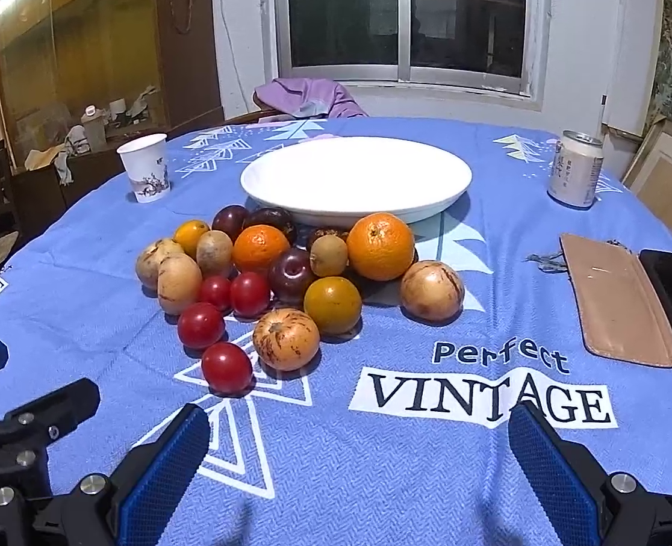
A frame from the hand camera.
In this image, the depth of the spot at pixel x=185, y=24 is roughly 44.1 inches.
Seen from the camera, the drink can at pixel x=574, y=168 lies at a depth of 14.6 inches.
When the open tan case at pixel x=654, y=300 and the speckled round fruit at pixel x=286, y=338 are compared by camera distance, the farther is the open tan case.
Looking through the camera, the spot at pixel x=159, y=148 is about 17.5 inches away.
